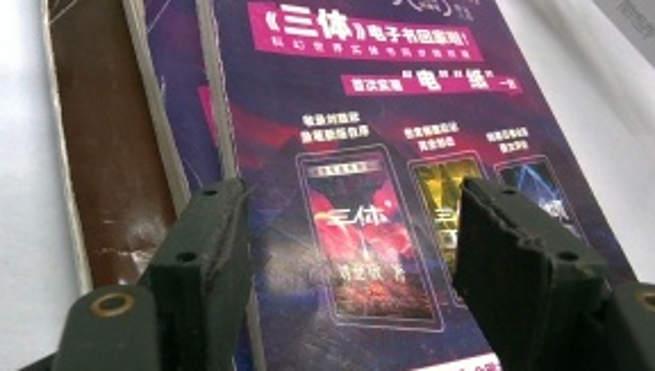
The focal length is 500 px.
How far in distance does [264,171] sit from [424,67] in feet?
0.35

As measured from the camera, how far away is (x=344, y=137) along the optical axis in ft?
0.60

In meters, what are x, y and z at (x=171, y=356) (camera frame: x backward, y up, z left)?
(-0.071, -0.025, 0.023)

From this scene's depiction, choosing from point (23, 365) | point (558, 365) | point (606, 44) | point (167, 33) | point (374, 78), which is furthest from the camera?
point (606, 44)

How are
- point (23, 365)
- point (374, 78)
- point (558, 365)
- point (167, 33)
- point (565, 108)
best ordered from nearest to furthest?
point (558, 365) < point (23, 365) < point (167, 33) < point (374, 78) < point (565, 108)

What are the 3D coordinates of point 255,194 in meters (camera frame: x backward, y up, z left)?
(-0.154, -0.003, 0.022)

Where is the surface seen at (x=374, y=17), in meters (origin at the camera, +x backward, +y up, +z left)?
(-0.228, 0.078, -0.021)

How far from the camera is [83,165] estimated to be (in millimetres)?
145

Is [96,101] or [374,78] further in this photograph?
[374,78]

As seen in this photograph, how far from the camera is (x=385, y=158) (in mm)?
189

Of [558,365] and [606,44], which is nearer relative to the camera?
[558,365]

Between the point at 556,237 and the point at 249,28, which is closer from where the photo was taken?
the point at 556,237

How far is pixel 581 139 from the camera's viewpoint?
1.011 feet

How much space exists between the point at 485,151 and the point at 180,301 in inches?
7.00

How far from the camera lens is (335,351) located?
0.463 ft

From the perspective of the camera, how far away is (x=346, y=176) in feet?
0.57

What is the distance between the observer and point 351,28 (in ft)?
0.71

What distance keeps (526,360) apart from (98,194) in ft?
0.39

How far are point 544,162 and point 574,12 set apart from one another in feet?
0.77

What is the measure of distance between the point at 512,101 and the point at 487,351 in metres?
0.13

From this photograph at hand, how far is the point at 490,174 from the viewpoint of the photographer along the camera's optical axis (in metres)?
0.21

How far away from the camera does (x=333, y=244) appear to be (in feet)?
0.52
